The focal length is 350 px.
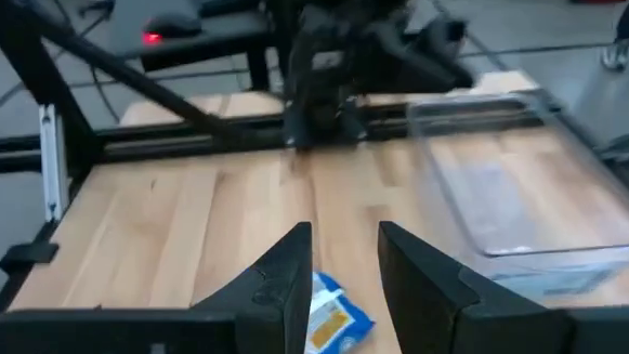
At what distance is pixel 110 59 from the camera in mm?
431

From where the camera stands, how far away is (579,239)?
39.1 cm

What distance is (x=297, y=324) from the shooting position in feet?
0.233

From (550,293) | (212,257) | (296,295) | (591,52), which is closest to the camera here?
(296,295)

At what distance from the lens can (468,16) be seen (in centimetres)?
314.5

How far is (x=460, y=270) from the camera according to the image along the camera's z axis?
7.4 cm

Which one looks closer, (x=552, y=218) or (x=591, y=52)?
(x=552, y=218)

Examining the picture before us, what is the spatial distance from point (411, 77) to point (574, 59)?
2.936 m

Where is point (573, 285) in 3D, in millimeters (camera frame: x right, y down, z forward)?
(230, 96, 308)

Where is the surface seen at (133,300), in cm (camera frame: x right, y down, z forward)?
(-18.8, 12.8, 36.5)

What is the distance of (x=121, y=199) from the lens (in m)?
0.477

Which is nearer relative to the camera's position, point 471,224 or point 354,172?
point 471,224

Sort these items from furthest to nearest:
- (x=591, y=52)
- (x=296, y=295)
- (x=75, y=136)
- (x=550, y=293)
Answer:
(x=591, y=52) → (x=75, y=136) → (x=550, y=293) → (x=296, y=295)

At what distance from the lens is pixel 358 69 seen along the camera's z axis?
30.1 centimetres

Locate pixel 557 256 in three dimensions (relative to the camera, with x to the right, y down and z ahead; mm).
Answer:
(197, 64, 282)

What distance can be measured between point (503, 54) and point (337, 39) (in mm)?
2803

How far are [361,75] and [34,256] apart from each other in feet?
1.374

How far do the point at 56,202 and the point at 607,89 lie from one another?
2818mm

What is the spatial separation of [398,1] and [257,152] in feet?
0.985

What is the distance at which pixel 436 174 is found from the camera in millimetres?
479

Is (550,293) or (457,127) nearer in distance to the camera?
(550,293)

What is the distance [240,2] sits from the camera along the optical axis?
807 mm

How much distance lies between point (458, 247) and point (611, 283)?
0.149 metres
